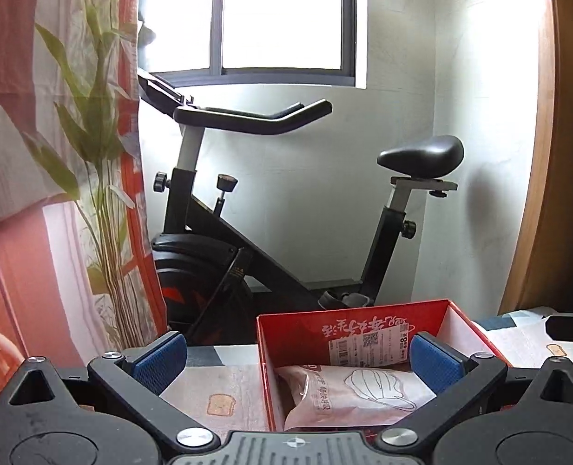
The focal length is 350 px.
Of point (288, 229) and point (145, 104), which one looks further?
point (288, 229)

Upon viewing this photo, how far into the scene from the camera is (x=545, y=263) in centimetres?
66.8

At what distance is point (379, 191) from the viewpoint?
121.5 cm

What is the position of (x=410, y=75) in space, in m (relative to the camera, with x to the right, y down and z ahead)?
(0.430, -0.562, 1.088)

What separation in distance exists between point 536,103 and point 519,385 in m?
0.813

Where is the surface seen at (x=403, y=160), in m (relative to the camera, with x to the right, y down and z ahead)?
(0.310, -0.196, 0.880)

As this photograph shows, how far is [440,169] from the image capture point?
0.831 meters

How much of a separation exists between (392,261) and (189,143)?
888mm

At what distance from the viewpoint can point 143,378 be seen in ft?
0.335

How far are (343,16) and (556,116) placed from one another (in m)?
0.892

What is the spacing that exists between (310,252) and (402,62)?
769 mm

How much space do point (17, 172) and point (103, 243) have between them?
26.1 centimetres

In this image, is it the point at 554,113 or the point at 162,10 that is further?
the point at 162,10

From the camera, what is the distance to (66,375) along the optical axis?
0.081 m

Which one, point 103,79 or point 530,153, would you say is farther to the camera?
point 530,153

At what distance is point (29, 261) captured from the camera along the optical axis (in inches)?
12.60

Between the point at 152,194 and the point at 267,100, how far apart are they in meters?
0.493

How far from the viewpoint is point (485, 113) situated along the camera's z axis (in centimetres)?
82.7

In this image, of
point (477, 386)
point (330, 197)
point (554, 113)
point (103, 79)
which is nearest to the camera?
point (477, 386)

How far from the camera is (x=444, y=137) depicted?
0.860 metres

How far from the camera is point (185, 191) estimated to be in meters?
0.877

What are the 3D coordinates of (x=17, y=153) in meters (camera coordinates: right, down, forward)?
(-0.293, -0.091, 0.288)

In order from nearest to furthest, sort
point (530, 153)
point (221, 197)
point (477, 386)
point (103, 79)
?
point (477, 386) → point (103, 79) → point (530, 153) → point (221, 197)
